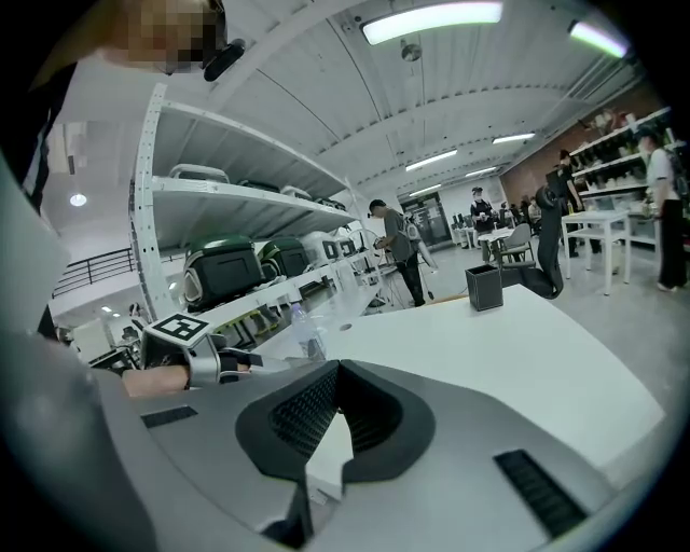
the spot at column 289, row 223 depth from viewpoint - 117.1 cm
deeper of the spot at column 454, row 317 and the spot at column 286, row 346 - The spot at column 286, row 346
point-to-point distance the spot at column 302, row 232–the spot at column 286, row 346 - 109.1 cm
